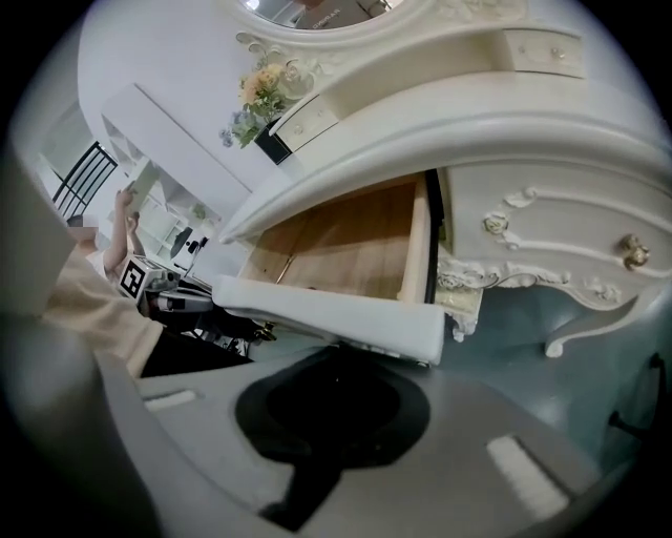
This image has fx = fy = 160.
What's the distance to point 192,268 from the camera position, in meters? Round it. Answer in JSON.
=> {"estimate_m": 0.75}
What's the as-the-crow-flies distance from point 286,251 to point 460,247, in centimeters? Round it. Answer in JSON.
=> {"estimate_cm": 32}
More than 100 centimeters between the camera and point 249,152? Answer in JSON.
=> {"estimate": false}
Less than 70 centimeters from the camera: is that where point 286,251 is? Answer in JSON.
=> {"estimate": true}
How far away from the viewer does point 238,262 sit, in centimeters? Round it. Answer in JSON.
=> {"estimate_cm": 94}
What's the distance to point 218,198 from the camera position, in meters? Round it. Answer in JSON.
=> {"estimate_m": 0.80}
